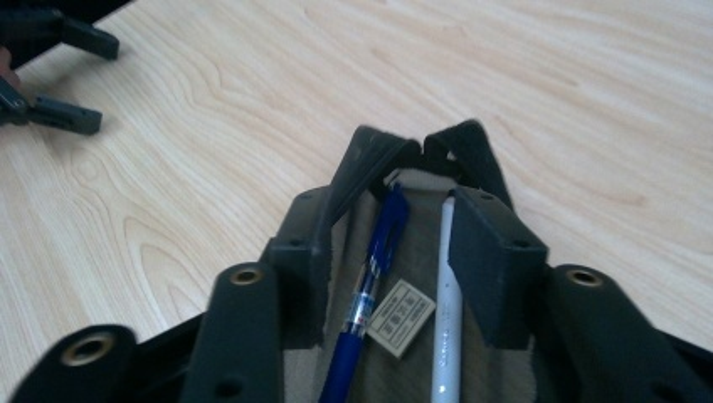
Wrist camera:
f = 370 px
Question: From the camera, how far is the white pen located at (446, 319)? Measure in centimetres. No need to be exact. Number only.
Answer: 18

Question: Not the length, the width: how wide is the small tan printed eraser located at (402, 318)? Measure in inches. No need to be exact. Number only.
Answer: 1

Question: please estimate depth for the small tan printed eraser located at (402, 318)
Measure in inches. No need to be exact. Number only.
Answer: 7

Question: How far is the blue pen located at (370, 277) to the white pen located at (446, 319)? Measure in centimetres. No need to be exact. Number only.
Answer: 4

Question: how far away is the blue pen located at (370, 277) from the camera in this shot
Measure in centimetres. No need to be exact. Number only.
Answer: 19

